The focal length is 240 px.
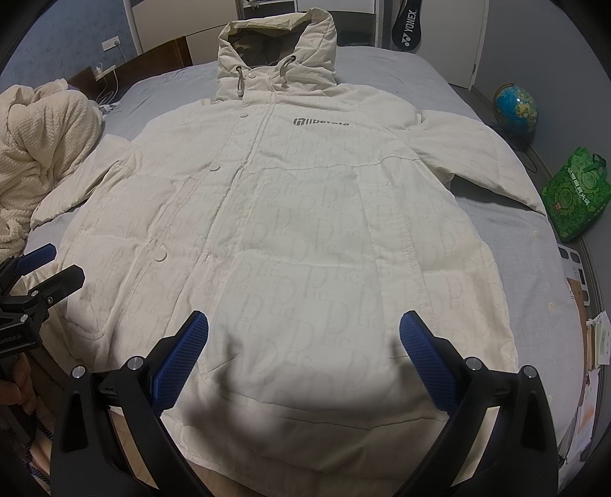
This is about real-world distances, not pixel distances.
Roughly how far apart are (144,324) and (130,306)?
0.028m

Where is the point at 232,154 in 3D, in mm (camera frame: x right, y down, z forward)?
(-98, -132, 299)

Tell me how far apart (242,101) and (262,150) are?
181mm

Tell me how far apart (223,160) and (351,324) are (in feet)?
0.874

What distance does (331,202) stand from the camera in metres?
0.214

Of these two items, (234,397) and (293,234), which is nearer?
(234,397)

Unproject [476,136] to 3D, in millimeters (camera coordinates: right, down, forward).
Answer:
(280, -183, 274)

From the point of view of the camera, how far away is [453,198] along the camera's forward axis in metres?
0.222

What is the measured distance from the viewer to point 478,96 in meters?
1.341

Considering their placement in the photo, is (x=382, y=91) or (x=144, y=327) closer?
(x=144, y=327)

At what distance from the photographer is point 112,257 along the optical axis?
191 millimetres

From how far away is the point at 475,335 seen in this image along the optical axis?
0.123m

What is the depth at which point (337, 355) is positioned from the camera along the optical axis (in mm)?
128

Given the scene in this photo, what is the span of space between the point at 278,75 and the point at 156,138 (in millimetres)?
266

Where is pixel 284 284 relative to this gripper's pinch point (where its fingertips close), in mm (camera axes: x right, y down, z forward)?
(-15, -12, 34)

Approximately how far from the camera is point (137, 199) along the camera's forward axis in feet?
0.822

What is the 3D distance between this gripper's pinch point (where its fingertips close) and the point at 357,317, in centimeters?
3.7

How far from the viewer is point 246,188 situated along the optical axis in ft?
0.807

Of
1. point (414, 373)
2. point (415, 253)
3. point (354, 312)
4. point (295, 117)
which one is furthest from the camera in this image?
point (295, 117)

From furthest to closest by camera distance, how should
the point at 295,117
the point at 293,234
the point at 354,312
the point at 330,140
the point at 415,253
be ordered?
the point at 295,117
the point at 330,140
the point at 293,234
the point at 415,253
the point at 354,312

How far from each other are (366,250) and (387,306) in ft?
0.160

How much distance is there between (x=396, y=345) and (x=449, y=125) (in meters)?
0.355

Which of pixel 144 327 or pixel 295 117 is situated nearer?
pixel 144 327

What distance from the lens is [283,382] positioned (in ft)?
0.393

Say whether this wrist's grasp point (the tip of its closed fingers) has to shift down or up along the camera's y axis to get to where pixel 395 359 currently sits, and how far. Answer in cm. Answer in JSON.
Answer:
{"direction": "down", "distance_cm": 3.0}

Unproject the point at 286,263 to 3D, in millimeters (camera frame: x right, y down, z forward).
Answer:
(-13, 11, 177)

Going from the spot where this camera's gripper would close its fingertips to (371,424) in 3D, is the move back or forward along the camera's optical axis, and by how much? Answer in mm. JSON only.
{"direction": "back", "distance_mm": 28}
